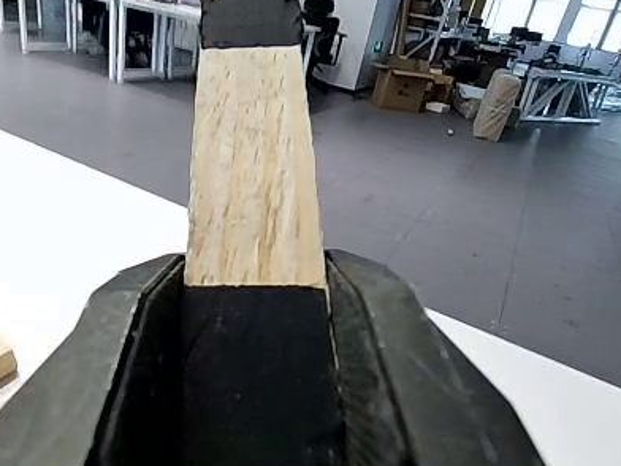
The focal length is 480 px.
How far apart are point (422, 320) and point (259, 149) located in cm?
5.9

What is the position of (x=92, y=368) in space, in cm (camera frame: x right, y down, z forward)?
(-2.9, 1.8, 6.1)

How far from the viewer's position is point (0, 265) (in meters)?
0.38

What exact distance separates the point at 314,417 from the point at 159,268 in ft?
0.13

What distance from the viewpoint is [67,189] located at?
523 millimetres

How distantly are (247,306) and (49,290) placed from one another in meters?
0.34

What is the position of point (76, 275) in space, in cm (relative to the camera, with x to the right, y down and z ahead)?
(-19.7, 3.6, 38.8)

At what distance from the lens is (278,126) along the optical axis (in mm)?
116

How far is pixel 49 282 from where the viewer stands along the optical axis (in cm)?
37.1

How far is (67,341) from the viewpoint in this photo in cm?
6.6

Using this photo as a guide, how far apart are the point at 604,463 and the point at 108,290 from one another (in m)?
0.37

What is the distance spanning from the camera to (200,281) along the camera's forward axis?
0.09 m

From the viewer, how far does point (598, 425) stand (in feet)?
1.20

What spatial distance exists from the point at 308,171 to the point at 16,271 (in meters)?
0.36

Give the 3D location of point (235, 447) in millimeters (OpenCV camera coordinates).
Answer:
(-12, 34, 76)

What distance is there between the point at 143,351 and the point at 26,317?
0.32m

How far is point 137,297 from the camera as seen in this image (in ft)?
0.25

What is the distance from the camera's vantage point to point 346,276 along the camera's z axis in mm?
85
